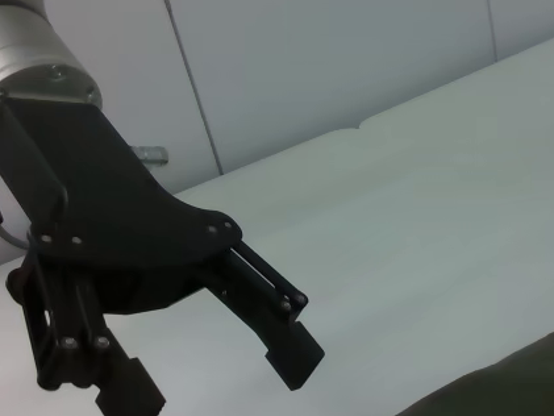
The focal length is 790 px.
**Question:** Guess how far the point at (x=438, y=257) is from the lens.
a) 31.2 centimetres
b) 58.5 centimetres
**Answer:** b

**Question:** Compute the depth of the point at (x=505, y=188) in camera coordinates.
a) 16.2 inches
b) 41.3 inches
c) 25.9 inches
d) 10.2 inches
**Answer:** c

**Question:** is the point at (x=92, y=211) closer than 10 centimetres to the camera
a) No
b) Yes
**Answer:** a

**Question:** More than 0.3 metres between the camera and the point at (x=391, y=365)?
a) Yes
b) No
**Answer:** a

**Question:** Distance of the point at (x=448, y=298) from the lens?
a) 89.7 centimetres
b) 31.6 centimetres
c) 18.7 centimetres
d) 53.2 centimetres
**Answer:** d

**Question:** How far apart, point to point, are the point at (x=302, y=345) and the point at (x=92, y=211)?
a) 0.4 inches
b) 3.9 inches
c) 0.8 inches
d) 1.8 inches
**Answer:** b

